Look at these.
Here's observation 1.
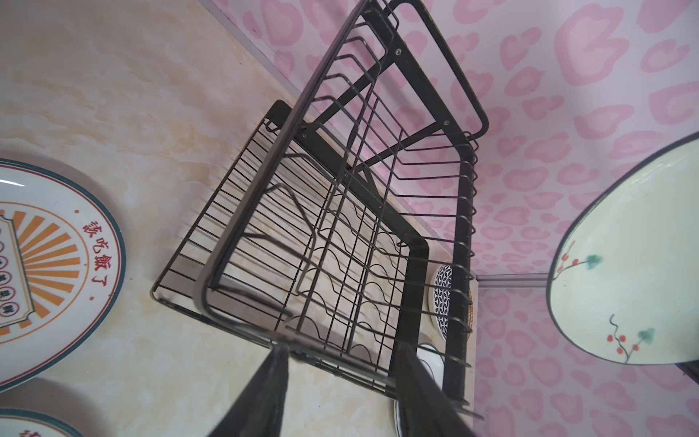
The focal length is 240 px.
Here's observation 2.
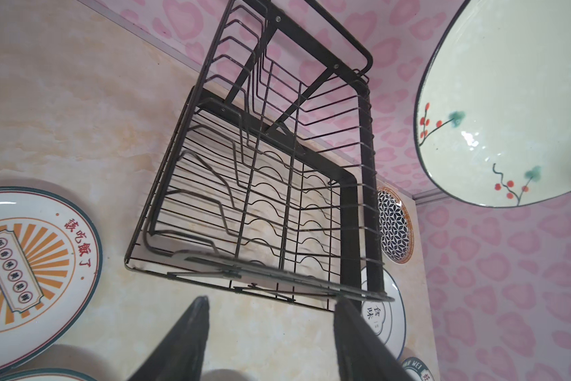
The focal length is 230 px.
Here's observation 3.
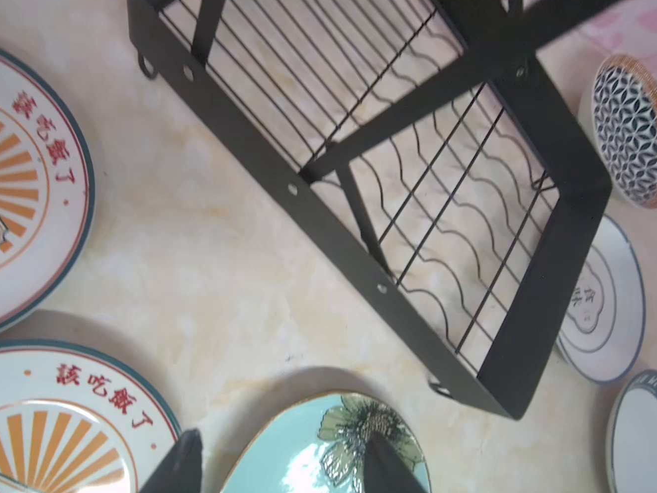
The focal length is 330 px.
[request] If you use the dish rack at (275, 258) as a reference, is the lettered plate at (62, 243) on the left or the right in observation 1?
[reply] left
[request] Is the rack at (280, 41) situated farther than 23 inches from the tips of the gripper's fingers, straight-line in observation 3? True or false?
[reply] False
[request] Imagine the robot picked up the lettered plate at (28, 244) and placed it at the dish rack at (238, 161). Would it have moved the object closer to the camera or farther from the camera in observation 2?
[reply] farther
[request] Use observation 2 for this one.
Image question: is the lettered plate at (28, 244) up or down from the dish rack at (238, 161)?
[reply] down
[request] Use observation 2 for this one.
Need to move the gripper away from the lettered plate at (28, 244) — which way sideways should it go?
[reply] right
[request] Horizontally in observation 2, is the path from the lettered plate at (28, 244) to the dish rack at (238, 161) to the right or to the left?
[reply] right
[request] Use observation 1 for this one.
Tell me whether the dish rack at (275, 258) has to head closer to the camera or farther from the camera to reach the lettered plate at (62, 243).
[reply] closer
